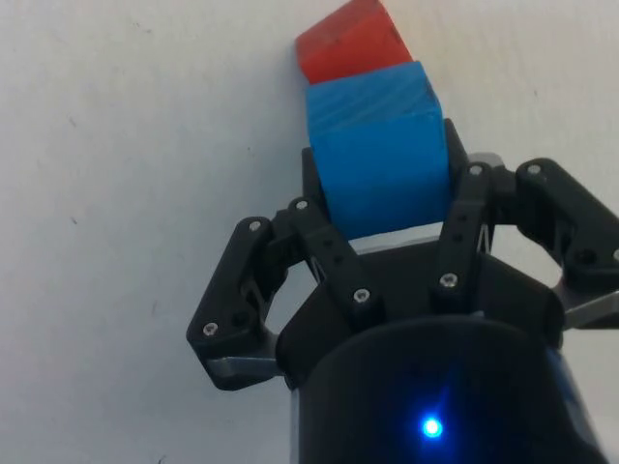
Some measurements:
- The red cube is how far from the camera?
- 0.283 metres.
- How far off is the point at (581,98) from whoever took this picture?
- 0.359 metres.
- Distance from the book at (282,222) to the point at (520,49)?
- There isn't a book in this view.
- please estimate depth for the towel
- I don't see the towel anywhere in the frame.
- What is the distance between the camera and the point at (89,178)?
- 0.371 metres.
